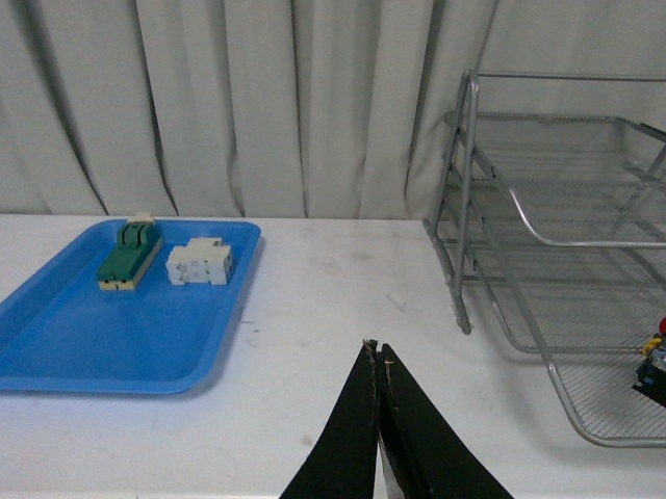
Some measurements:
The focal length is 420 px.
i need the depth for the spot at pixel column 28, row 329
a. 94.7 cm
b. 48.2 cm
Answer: b
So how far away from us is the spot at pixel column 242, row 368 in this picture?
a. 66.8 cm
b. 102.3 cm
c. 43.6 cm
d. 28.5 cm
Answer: c
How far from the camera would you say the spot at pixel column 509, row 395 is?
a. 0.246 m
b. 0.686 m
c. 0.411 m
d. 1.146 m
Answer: c
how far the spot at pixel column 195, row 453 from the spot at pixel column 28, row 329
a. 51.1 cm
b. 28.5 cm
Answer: b
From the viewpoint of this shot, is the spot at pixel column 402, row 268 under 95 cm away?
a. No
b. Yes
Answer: b
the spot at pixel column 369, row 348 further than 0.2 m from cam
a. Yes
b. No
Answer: b
